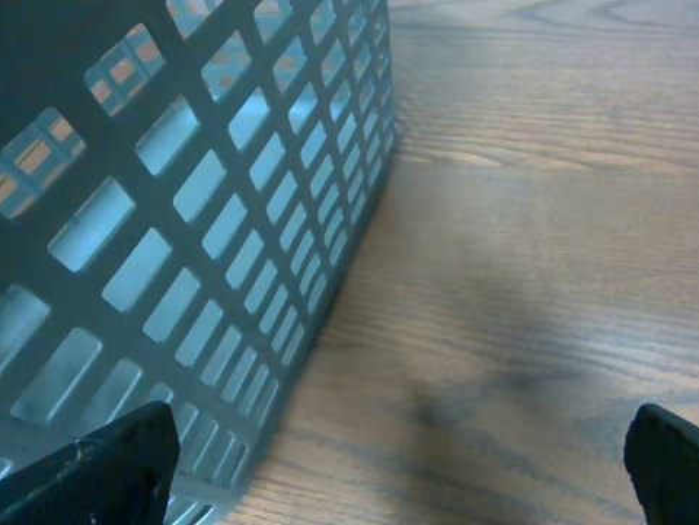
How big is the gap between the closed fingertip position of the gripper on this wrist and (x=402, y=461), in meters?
0.204

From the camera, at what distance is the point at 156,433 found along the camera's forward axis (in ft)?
0.305

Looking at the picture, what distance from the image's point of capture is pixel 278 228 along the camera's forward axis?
0.231 m

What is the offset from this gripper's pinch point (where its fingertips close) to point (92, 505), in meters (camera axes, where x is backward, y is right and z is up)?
(0.019, -0.048, -0.003)

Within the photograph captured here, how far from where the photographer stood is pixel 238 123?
19.2cm

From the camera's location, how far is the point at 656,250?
1.036 ft

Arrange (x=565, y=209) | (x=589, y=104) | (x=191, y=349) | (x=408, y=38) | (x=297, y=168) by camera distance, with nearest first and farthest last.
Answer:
(x=191, y=349) < (x=297, y=168) < (x=565, y=209) < (x=589, y=104) < (x=408, y=38)

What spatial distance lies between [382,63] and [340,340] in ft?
0.618

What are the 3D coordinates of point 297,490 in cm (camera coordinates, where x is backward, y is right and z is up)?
(-28.5, -3.0, -13.6)

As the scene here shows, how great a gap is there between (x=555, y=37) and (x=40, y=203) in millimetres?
517

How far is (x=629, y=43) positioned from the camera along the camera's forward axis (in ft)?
1.475

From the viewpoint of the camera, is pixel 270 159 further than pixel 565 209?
No

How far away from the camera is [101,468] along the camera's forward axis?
0.077 meters

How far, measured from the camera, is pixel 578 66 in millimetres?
446

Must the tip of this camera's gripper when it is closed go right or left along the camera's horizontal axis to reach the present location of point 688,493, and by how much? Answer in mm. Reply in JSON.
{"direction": "right", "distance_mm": 47}

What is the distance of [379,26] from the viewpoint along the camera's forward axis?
11.34 inches

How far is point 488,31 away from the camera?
0.512 metres

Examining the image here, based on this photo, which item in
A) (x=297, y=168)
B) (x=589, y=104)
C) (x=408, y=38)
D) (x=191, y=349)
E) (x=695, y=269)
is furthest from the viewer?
(x=408, y=38)

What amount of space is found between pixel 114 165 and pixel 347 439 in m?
0.218

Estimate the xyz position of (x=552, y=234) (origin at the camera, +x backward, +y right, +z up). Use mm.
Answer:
(-342, 153, 21)

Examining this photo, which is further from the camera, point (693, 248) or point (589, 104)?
point (589, 104)

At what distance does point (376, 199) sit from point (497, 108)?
16.0 cm

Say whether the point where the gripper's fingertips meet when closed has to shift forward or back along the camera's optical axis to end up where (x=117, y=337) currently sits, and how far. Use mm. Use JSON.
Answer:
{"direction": "forward", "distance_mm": 57}

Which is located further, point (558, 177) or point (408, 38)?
point (408, 38)

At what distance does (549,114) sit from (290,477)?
1.200 ft

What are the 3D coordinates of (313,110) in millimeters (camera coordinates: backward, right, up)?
(-232, -17, 74)
